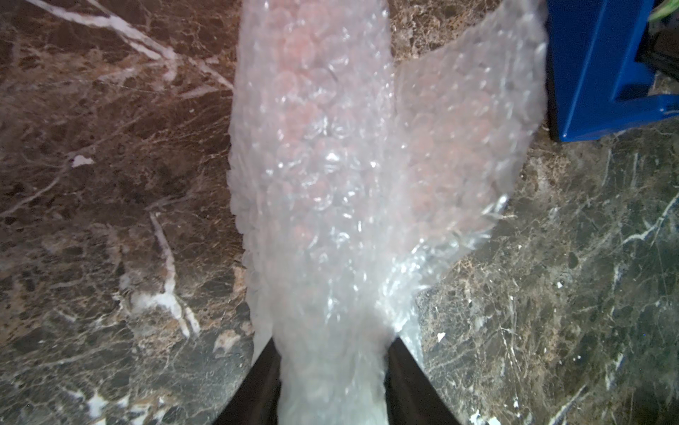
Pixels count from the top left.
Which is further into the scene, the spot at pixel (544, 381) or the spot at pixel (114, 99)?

The spot at pixel (544, 381)

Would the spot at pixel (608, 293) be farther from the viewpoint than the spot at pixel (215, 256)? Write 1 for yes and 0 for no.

1

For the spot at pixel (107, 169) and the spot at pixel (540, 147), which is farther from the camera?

The spot at pixel (540, 147)

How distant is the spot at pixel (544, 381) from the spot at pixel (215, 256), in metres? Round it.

0.32 meters

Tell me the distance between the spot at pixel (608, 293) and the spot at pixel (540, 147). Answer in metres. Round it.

0.18 meters

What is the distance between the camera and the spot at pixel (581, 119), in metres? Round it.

0.21 meters

